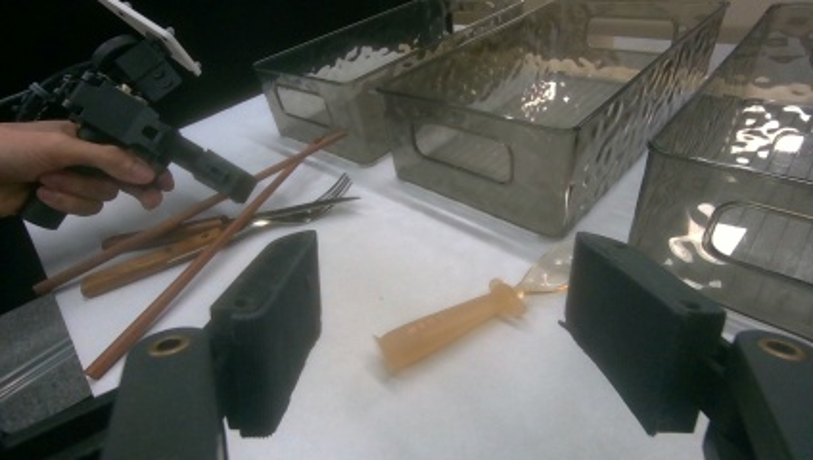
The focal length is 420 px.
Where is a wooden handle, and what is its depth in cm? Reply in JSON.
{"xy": [413, 340], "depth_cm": 20.2}
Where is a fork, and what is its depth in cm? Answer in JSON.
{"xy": [114, 276], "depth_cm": 28.7}
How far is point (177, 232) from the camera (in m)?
0.32
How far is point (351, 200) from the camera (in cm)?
33.2
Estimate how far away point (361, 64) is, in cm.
50.5
